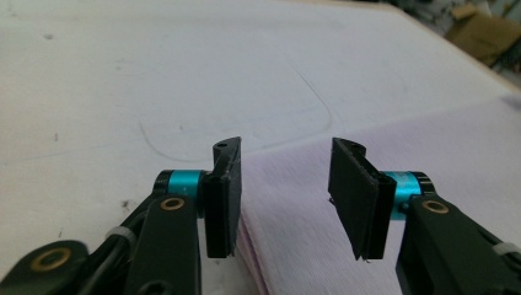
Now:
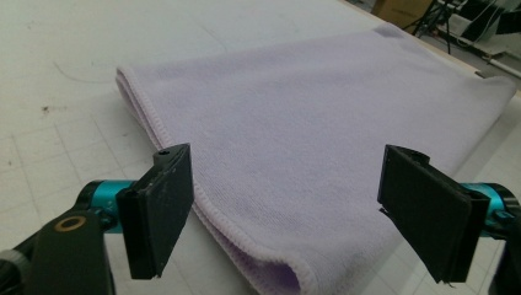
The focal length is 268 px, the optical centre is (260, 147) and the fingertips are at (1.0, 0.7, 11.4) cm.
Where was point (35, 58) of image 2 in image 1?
[120, 116]
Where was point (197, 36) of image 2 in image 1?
[296, 90]
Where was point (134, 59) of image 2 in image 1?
[228, 124]
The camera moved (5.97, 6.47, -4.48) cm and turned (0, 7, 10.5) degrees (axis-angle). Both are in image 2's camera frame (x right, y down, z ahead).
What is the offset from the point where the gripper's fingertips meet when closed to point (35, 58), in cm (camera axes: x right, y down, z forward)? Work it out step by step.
Match in image 1: (120, 116)
Lens distortion: small
With the camera's turn undone = (120, 116) rotated by (0, -7, -10.5) degrees = (72, 145)
Disparity in y = 145 - 58 = 87 px
Pixels from centre = 145 - 147 = -2 px
Depth = (focal length * move down - pixels from centre * move ahead) / disparity = (268 * 6.47 - (-2) * (-4.48)) / 87 = (1733.96 - 8.96) / 87 = 1725 / 87 = 19.8 cm
Right of the camera: about -16.9 cm
Down from the camera: about -6.7 cm
Offset = (right, down, depth) - fingertips = (-16.9, -6.7, 19.8) - (1.0, 0.7, 11.4) = (-17.9, -7.4, 8.4) cm
Between the fingers? no
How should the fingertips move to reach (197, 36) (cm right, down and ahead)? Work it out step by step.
Match in image 1: (296, 90)
Lens distortion: small
With the camera's turn undone = (296, 90) rotated by (0, -7, -10.5) degrees = (252, 88)
Disparity in x = 252 - 197 = 55 px
Pixels from centre = 252 - 260 = -8 px
Depth = (focal length * move right - pixels from centre * move ahead) / disparity = (268 * 5.97 - (-8) * (-4.48)) / 55 = (1599.96 - 35.84) / 55 = 1564.12 / 55 = 28.4 cm
Right of the camera: about -6.8 cm
Down from the camera: about -11.9 cm
Offset = (right, down, depth) - fingertips = (-6.8, -11.9, 28.4) - (1.0, 0.7, 11.4) = (-7.8, -12.6, 17.0) cm
Between the fingers? no
